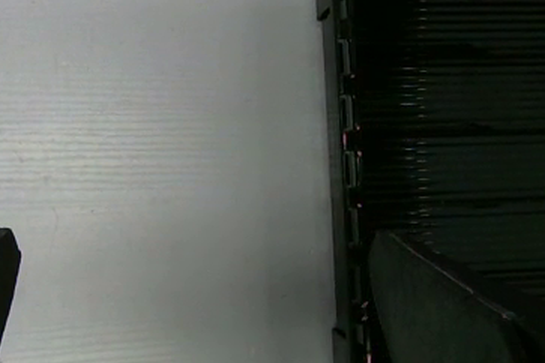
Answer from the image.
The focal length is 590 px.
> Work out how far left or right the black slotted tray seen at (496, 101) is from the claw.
Approximately 6.8 in to the right.
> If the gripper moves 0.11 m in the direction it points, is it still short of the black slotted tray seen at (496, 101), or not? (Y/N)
Y
